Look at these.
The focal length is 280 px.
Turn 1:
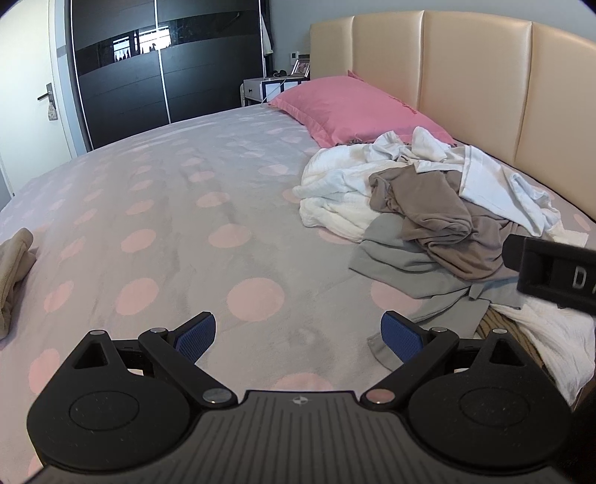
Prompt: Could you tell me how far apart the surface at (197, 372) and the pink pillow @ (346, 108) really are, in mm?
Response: 956

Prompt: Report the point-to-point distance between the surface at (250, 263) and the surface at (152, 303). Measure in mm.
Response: 154

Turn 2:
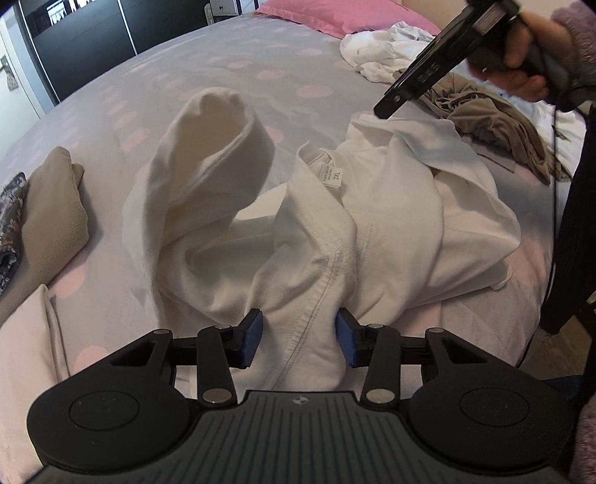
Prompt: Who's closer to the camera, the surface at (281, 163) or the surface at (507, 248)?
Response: surface at (507, 248)

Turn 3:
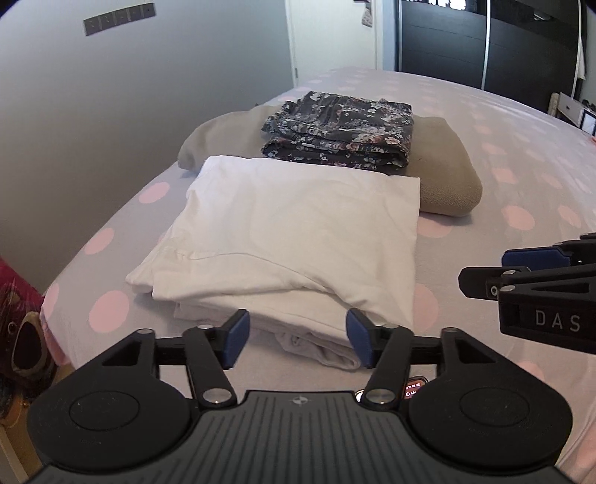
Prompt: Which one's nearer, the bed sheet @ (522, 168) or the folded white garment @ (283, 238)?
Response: folded white garment

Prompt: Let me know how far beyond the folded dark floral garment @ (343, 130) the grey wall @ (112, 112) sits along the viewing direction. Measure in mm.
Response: 584

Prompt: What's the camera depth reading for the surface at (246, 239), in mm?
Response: 315

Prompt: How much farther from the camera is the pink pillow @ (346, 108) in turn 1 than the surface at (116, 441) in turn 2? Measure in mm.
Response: 815

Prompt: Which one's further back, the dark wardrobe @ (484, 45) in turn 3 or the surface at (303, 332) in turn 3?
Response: dark wardrobe @ (484, 45) in turn 3

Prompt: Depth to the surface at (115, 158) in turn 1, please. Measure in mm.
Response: 933

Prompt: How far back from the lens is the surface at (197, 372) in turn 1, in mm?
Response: 70

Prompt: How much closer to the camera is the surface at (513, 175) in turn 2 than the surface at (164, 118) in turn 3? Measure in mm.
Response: 944

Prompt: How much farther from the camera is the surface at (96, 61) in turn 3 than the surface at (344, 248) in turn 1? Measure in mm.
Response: 343

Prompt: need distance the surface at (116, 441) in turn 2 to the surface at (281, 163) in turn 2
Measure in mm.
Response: 353

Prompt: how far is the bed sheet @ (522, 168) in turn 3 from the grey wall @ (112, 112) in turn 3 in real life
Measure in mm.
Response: 1568

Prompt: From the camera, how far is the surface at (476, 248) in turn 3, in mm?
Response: 334

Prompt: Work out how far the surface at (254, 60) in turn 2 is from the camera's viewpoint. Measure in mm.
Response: 623

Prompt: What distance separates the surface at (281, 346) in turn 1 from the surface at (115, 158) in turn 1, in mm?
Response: 1106

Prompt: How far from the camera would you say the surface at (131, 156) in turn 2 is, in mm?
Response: 407

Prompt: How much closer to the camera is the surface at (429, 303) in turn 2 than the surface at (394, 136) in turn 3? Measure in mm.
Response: 125

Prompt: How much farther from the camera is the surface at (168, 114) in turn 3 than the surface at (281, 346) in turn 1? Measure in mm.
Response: 987

